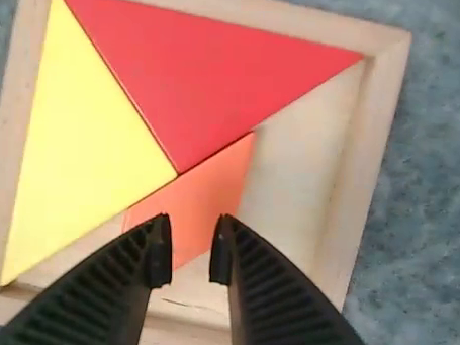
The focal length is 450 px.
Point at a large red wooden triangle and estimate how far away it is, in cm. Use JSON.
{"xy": [198, 76], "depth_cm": 14.7}
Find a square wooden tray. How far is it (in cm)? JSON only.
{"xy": [378, 149], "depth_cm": 15.3}
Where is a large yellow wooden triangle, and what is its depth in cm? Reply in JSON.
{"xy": [76, 162], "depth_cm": 15.0}
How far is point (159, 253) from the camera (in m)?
0.114
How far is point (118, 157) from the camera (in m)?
0.149
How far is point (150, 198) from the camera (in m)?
0.149
